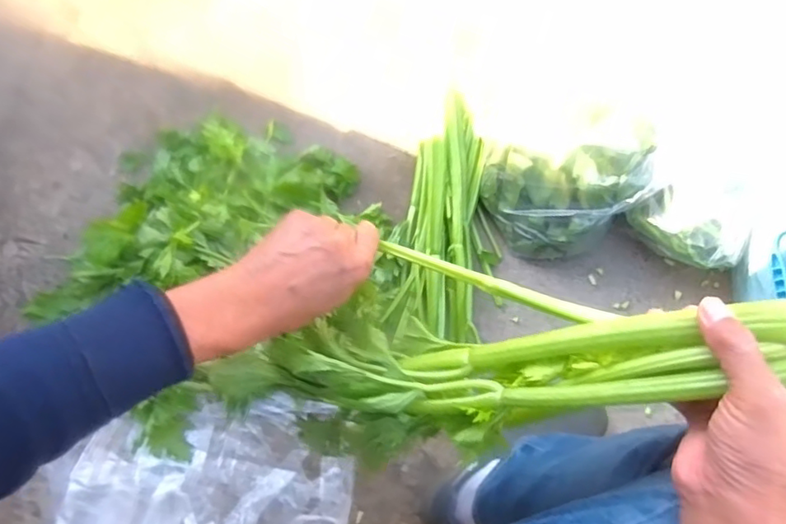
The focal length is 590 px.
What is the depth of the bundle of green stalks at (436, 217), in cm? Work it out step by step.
Opposite edges: (458, 94), (437, 338)
True span ~ 38.3 cm
Span in pixels = sqrt((458 - 437)**2 + (338 - 94)**2) = 245 px
Depth = focal length * true span / span in pixels = 590 * 38.3 / 245 = 92.2 cm
